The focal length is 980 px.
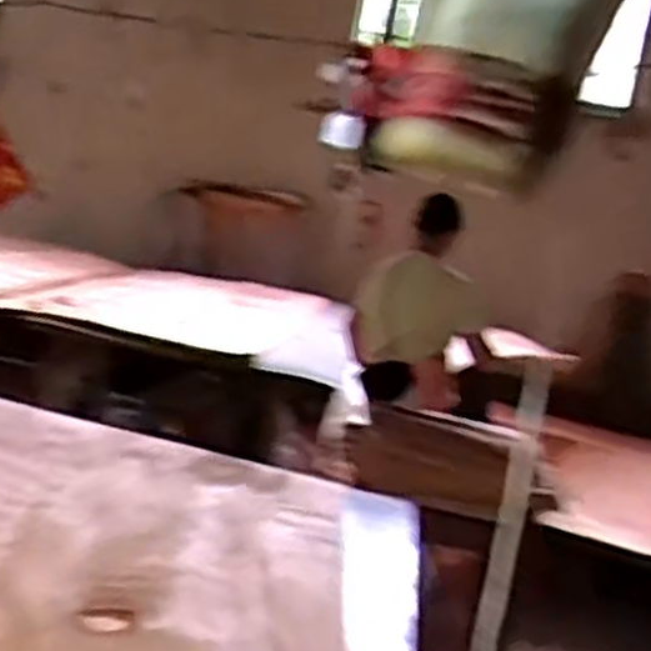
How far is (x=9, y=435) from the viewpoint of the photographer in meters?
2.094

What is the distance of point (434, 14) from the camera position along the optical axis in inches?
19.46

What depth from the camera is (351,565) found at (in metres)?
1.695

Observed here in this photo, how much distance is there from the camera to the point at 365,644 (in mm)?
1489

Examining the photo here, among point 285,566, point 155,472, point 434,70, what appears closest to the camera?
point 434,70

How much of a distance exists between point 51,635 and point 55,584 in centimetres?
15.1

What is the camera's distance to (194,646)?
1341 millimetres

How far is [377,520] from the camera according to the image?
2061 millimetres

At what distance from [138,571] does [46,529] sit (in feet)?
0.660

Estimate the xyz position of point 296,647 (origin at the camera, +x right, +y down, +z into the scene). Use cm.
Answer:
(-4.2, 47.3, 145.5)

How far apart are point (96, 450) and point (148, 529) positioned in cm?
39.0

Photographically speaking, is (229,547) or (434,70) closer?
(434,70)

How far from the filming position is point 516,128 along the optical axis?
1.514ft

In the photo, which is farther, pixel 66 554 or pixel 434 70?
pixel 66 554

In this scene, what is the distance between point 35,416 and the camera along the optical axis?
222.7cm

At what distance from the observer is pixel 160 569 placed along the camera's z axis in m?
1.562

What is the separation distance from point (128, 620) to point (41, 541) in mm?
270

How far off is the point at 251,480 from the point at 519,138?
172.7 cm

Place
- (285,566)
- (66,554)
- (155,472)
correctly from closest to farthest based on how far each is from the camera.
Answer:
(66,554) → (285,566) → (155,472)

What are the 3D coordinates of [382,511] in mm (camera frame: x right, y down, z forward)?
(122, 395, 2105)

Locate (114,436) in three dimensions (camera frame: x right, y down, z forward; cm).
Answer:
(-46.3, 24.3, 215.1)

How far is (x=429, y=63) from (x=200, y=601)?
118.2 centimetres

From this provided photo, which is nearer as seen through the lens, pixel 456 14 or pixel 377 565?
pixel 456 14
